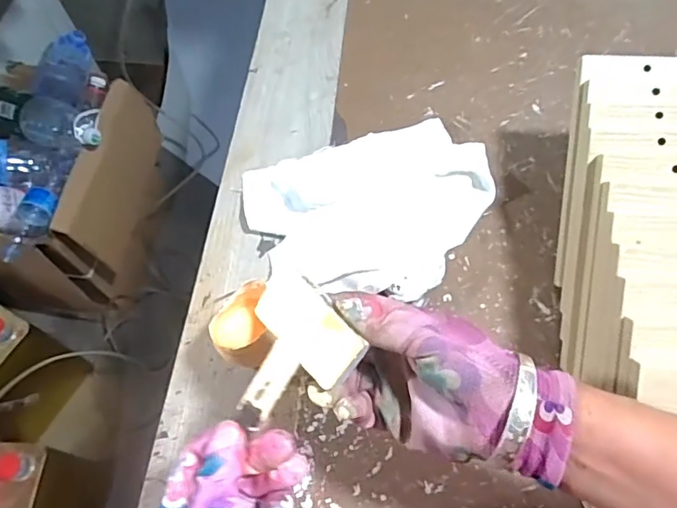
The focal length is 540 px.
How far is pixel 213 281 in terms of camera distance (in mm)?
522

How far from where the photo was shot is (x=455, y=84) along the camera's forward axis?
617 mm

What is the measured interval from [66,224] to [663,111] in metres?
1.066

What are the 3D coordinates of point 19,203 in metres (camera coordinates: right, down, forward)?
(-0.634, -0.100, 1.090)

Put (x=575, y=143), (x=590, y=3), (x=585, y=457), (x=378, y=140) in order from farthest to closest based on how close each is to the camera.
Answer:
(x=590, y=3)
(x=378, y=140)
(x=575, y=143)
(x=585, y=457)

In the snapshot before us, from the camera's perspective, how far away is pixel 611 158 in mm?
397

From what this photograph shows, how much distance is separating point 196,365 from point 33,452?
0.764 metres

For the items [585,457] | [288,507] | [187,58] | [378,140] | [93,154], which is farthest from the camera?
[187,58]

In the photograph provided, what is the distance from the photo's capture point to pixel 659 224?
1.221 ft

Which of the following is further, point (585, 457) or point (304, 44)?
point (304, 44)

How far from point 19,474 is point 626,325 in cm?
108.8

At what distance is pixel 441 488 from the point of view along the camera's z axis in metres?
0.412

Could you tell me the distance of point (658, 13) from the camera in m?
0.638

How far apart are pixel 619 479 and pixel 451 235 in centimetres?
27.8

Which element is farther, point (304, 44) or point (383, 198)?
point (304, 44)

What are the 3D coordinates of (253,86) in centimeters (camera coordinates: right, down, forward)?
(-10.1, -20.0, 64.9)

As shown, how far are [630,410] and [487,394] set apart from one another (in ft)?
0.234

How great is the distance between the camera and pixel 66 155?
4.010 ft

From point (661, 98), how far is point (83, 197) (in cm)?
107.5

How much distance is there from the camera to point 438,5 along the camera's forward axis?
2.238 ft

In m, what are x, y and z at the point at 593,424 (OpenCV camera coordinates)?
(0.127, 0.085, 0.267)

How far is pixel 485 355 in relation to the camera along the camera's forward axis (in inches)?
11.14

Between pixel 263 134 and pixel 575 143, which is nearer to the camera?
pixel 575 143
